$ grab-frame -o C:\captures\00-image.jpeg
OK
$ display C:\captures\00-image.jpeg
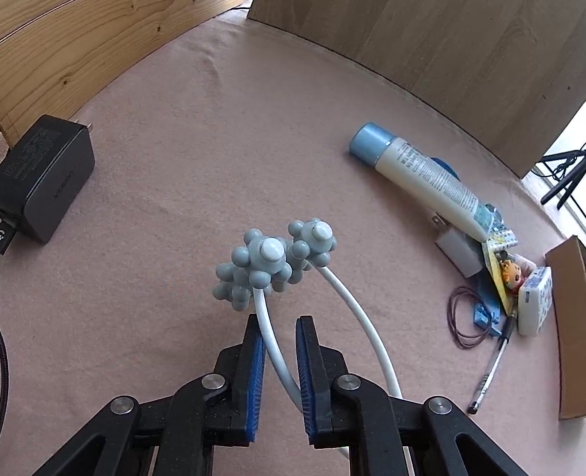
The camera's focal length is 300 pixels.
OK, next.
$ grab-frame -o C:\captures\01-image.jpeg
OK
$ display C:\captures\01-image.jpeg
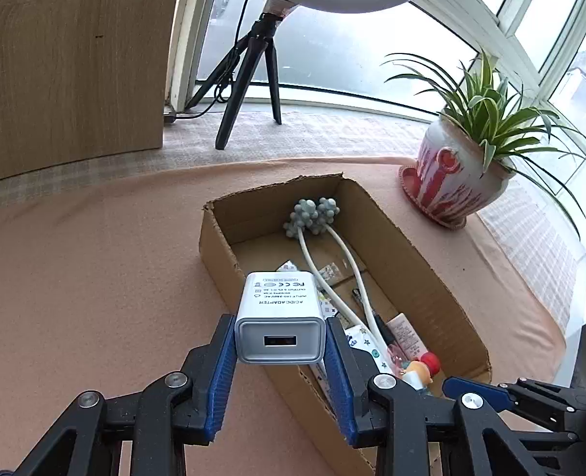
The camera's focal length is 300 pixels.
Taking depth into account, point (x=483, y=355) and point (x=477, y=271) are 0.22 m apart.
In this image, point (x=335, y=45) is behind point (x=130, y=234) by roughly 0.27 m.
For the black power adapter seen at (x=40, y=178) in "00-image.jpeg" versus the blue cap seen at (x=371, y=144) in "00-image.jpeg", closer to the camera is the black power adapter.
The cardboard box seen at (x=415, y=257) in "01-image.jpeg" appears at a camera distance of 0.27 m.
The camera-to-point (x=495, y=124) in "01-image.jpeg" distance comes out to 0.29 m.
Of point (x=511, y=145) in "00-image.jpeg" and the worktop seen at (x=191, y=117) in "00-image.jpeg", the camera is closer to the worktop seen at (x=191, y=117) in "00-image.jpeg".
